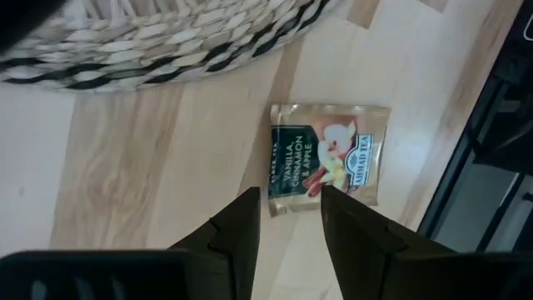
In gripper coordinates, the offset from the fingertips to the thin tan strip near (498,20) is 13.5 centimeters right, 7.6 centimeters up and 9.1 centimeters forward.
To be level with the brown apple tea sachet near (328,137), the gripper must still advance 5.9 centimeters.
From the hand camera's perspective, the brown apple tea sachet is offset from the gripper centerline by 0.9 centimeters up.
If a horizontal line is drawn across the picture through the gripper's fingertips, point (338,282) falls below it.
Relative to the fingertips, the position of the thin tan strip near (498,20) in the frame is higher.
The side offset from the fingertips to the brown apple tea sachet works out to 2.6 centimeters right.
